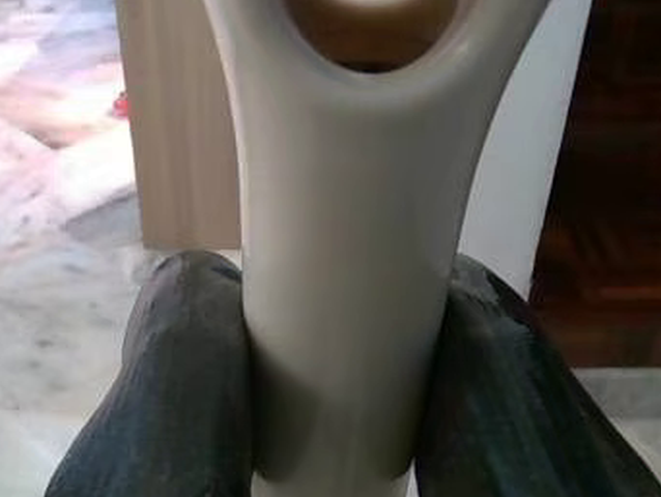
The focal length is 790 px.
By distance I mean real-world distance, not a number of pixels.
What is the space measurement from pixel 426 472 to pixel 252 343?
25 mm

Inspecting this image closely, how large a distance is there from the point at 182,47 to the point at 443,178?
1.239 m

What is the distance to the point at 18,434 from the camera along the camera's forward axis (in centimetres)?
105.5

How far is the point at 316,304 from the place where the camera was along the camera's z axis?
0.240 feet

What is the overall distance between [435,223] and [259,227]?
0.65 inches

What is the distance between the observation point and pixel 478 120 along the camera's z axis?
0.071 m

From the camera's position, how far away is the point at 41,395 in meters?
1.124

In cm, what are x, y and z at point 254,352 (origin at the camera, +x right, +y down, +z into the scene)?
(-0.8, 1.1, 8.0)

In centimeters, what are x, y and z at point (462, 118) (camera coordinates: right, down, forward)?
(1.1, -1.1, 6.8)

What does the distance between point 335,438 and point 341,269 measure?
0.80 inches

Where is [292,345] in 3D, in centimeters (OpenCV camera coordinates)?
(-0.4, 0.9, 7.6)

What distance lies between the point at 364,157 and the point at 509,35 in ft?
0.051

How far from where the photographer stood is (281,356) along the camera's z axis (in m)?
0.077

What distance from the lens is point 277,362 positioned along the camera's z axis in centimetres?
7.8

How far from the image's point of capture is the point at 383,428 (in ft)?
0.278

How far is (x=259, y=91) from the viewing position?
0.064 metres

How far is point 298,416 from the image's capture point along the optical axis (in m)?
0.078
